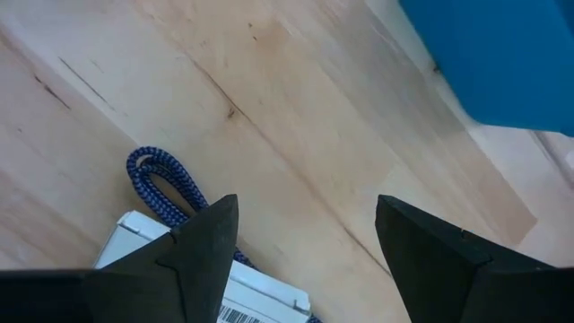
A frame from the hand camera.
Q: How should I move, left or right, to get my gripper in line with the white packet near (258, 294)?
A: left
